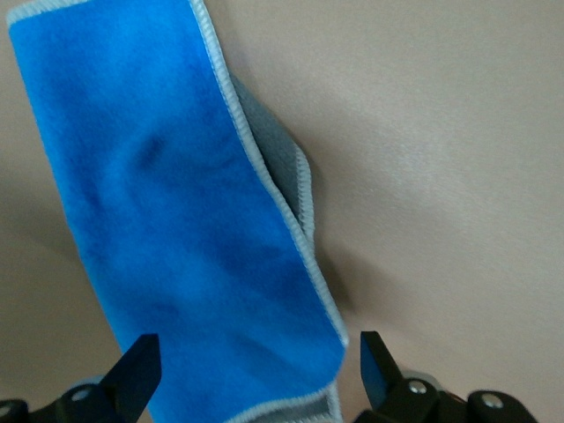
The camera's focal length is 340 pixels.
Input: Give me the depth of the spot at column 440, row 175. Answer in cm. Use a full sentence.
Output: Judging by eye, the spot at column 440, row 175 is 16.8 centimeters from the camera.
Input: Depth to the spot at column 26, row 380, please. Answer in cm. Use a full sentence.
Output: The spot at column 26, row 380 lies at roughly 20.7 centimeters from the camera.
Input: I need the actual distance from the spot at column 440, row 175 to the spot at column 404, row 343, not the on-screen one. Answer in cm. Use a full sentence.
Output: The estimated distance from the spot at column 404, row 343 to the spot at column 440, row 175 is 9.2 centimeters.
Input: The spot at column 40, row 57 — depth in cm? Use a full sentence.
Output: The spot at column 40, row 57 is at a depth of 16.3 centimeters.
